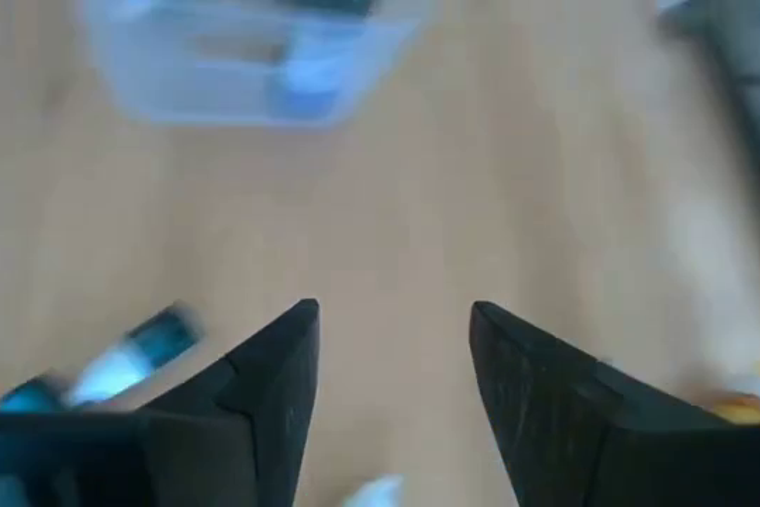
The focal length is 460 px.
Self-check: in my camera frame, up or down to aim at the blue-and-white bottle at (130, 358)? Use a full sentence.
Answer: To point straight at the blue-and-white bottle at (130, 358), the robot's hand shifts in its camera picture down.
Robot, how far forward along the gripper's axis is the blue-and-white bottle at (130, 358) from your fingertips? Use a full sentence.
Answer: For the fingertips to be even with the blue-and-white bottle at (130, 358), the arm must advance 4.8 centimetres.
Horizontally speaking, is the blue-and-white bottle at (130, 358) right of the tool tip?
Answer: nope
